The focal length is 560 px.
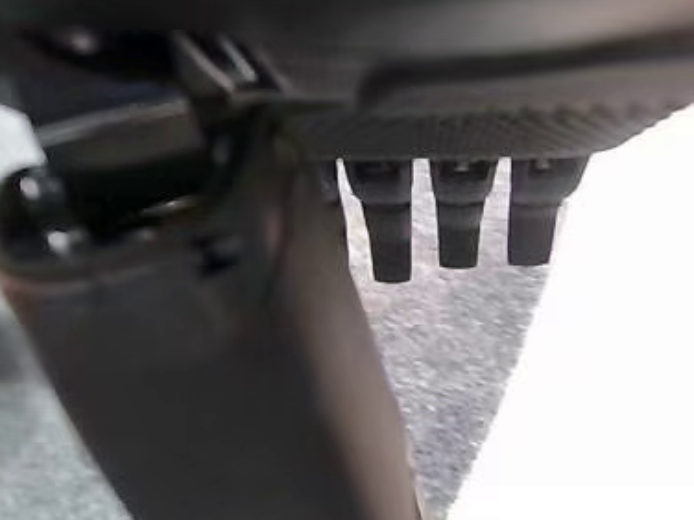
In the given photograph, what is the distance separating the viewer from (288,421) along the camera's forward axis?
0.072m

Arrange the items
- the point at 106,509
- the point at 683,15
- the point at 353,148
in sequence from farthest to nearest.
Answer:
the point at 106,509 → the point at 353,148 → the point at 683,15

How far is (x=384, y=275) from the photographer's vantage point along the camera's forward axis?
0.517ft

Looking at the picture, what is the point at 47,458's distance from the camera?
0.448 metres

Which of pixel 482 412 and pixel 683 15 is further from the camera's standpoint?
pixel 482 412

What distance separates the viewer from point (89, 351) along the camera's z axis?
6.5cm

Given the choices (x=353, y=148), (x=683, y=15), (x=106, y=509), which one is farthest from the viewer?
(x=106, y=509)

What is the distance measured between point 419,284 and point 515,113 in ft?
1.383

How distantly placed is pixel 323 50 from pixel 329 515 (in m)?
0.062

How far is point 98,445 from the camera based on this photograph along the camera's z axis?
72 millimetres

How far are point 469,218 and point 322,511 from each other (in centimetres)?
9.1

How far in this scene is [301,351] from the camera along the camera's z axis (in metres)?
0.069

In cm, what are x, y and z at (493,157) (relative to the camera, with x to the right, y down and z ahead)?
(2.1, -1.4, 7.8)

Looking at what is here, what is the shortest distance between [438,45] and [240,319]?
0.036 metres

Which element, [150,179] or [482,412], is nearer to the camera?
[150,179]

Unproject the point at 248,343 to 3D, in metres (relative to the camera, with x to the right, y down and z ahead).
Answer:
(-0.012, 0.010, 0.066)

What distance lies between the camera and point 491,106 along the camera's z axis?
0.064 metres

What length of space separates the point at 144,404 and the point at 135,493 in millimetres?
17

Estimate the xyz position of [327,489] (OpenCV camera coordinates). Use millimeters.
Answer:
(-3, 33, 77)

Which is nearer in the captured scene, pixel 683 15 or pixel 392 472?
pixel 683 15

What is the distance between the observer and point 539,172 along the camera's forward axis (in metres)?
0.118

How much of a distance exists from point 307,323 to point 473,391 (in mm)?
396

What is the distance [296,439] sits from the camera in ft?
0.240
